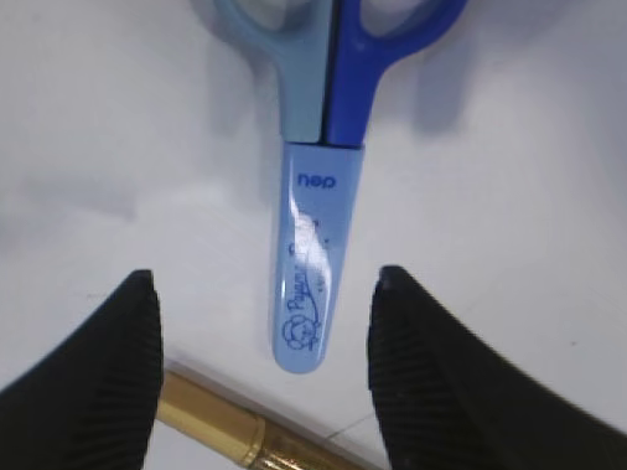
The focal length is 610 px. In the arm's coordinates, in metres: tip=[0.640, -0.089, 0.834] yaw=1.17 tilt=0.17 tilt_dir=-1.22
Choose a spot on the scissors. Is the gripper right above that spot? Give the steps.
Scissors: pixel (330, 62)
Going straight down, the gripper lands at: (273, 206)
Offset right in the picture ≈ 0.010 m
Offset up in the picture ≈ 0.035 m
Picture right, in the arm's axes = (cos(yaw), sin(yaw)) = (cos(1.17), sin(1.17)) = (0.390, 0.921)
Picture up, in the arm's axes = (-sin(yaw), cos(yaw)) = (-0.921, 0.390)
Move = offset right × picture right + offset up × picture up = 0.010 × (0.390, 0.921) + 0.035 × (-0.921, 0.390) = (-0.028, 0.023) m
New position = tip + move = (0.640, -0.089) + (-0.028, 0.023) = (0.612, -0.066) m
Distance to move = √((-0.028)² + 0.023²) = 0.036 m
Lined up (within 0.02 m)? 0.036 ≥ 0.02, so no
